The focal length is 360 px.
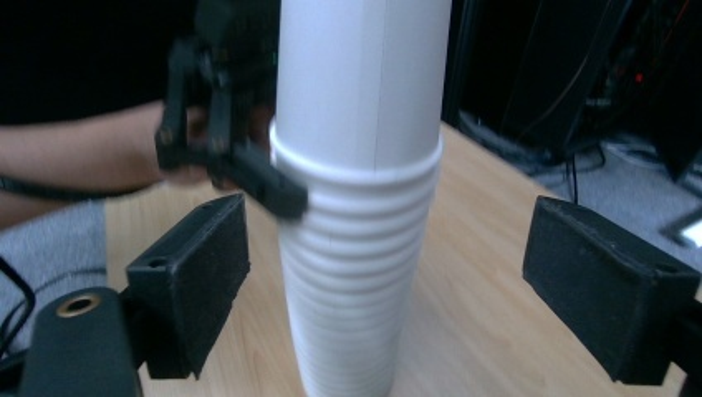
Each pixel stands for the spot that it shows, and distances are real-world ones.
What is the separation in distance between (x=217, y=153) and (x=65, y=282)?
137.6 centimetres

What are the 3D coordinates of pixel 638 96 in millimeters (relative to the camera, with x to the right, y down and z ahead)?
(1401, -499, 1728)

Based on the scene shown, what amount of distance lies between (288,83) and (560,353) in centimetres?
37.1

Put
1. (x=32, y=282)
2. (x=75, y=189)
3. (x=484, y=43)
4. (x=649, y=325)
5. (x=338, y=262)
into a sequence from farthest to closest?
(x=484, y=43) → (x=32, y=282) → (x=75, y=189) → (x=338, y=262) → (x=649, y=325)

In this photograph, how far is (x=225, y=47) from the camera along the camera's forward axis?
0.19 meters

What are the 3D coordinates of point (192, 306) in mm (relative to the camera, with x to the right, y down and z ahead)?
(-31, 21, 70)

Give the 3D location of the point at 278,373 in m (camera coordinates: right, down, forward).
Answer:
(-0.066, 0.163, 0.336)

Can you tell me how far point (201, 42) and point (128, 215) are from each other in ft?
1.31

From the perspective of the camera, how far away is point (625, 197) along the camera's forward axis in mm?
1502

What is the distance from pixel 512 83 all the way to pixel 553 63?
0.559 ft

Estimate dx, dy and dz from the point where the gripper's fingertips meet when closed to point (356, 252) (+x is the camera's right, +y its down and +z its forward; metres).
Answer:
(-0.006, 0.017, 0.060)

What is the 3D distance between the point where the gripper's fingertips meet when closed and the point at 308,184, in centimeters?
5.4

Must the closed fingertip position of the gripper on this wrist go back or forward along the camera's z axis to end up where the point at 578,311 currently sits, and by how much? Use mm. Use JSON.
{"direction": "back", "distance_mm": 33}

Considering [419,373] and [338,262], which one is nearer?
[338,262]

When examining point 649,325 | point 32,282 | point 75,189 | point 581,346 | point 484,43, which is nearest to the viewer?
point 649,325

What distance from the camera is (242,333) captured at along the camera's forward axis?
366mm

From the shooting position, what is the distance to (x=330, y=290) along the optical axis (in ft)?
0.63

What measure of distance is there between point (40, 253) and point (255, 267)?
51.05 inches

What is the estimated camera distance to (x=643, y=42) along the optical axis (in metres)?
1.63

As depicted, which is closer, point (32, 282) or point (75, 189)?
point (75, 189)

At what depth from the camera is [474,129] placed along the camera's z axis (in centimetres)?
172.3

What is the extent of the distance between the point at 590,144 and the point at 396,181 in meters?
1.94

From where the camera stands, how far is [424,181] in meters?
0.16

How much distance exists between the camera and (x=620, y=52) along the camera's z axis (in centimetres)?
162.8

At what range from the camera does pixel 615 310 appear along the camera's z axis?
6.9cm

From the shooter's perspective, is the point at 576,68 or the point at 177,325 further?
the point at 576,68

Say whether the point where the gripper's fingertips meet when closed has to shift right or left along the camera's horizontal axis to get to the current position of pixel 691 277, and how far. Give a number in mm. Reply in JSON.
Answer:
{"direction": "right", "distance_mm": 49}
